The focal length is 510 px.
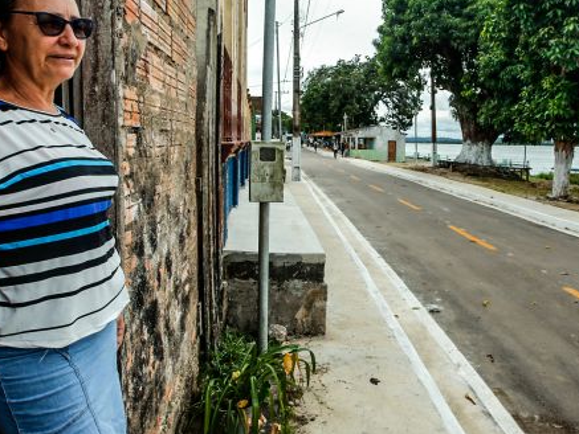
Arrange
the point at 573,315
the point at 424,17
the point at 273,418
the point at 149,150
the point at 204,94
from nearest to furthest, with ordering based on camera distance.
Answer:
the point at 149,150 < the point at 273,418 < the point at 204,94 < the point at 573,315 < the point at 424,17

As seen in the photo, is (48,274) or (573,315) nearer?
(48,274)

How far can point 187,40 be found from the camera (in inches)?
149

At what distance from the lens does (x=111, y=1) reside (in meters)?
2.14

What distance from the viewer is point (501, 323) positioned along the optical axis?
586 cm

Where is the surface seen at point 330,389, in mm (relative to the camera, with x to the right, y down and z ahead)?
(368, 1437, 4427)

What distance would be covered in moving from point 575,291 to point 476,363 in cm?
300

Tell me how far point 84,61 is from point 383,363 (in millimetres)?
3792

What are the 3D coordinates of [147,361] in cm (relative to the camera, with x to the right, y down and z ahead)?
(-67, 70, 272)

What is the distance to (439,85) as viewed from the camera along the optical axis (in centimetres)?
2639

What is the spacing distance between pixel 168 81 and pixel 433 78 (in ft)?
84.2

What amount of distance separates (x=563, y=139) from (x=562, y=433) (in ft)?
46.6

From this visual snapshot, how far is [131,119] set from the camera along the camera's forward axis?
2427 mm

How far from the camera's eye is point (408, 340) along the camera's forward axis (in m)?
5.36

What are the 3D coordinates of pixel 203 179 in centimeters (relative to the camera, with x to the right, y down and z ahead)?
(-69, -32, 443)

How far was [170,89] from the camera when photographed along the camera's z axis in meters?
3.21

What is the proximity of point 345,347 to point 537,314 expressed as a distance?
8.63 ft

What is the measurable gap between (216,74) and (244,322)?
2.47m

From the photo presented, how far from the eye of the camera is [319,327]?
18.2 feet

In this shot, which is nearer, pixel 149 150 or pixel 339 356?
pixel 149 150

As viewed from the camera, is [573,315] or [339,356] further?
[573,315]

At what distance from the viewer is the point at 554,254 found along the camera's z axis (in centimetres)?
904

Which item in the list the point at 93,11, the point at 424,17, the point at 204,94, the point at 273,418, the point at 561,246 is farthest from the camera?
the point at 424,17
